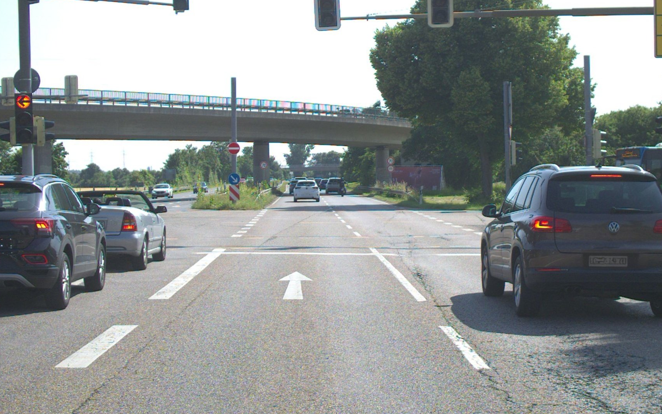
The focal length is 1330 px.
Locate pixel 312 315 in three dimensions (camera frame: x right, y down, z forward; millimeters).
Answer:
(-210, 1188, 14689)

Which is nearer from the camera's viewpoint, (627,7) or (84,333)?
(84,333)

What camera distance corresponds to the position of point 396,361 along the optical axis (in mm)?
11076

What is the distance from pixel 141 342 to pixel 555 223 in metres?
4.54

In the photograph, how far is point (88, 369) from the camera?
1050 centimetres

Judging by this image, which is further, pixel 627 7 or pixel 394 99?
pixel 394 99

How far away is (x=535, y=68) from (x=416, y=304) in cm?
5888

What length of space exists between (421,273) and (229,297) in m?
5.30

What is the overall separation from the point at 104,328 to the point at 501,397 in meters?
5.42

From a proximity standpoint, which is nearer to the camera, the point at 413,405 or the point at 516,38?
the point at 413,405

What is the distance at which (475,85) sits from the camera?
7222cm

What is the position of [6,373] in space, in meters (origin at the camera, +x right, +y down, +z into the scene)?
(-2.55, 1.30, 10.43)

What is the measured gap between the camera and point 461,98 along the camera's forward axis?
75705 millimetres

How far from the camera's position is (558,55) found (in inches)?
2881

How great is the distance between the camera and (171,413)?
8.61m

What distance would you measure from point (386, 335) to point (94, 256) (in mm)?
4903

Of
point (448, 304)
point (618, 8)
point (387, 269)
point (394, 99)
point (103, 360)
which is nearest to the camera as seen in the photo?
point (103, 360)

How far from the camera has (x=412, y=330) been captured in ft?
43.6

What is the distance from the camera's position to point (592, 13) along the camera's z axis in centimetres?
3364

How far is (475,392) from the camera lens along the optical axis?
31.0 ft

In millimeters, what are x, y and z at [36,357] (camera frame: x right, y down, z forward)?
(-2501, 1272, 11253)

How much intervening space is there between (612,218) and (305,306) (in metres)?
3.96

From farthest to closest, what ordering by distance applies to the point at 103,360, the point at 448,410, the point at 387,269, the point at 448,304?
1. the point at 387,269
2. the point at 448,304
3. the point at 103,360
4. the point at 448,410
